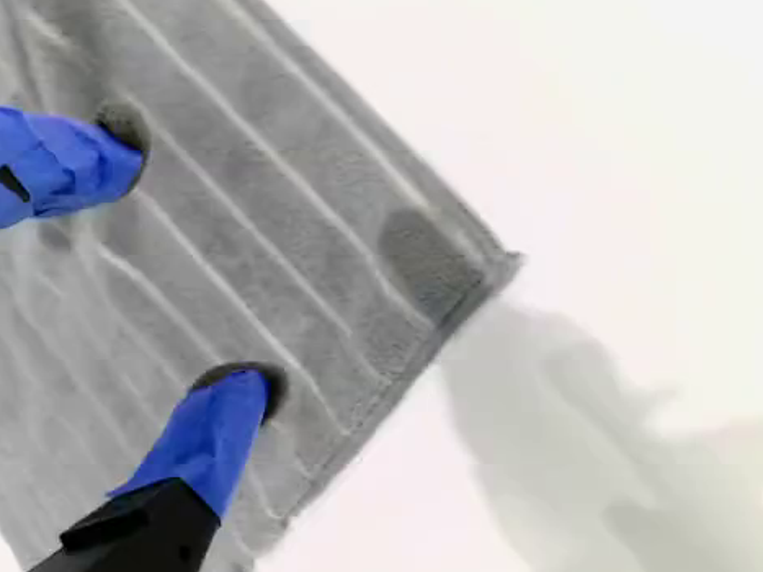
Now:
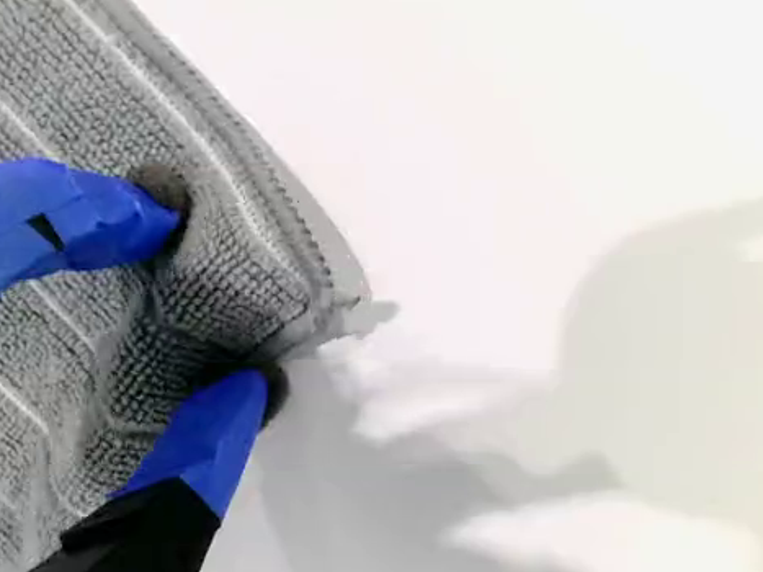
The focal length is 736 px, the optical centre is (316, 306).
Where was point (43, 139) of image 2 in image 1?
[287, 165]
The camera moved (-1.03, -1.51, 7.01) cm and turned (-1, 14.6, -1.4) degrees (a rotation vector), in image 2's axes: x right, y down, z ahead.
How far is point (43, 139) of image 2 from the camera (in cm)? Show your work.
In image 1: (287, 165)
Lens distortion: small
Without the rotation = (287, 165) rotated by (1, -14.6, 1.4) degrees = (96, 142)
Shift in x = 96 - 43 = 53 px
Pixels from centre = 96 - 316 = -220 px
Depth = (focal length * move right - pixels from centre * move ahead) / shift = (736 * (-1.03) - (-220) * 7.01) / 53 = (-758.08 - (-1542.2)) / 53 = 784.12 / 53 = 14.8 cm
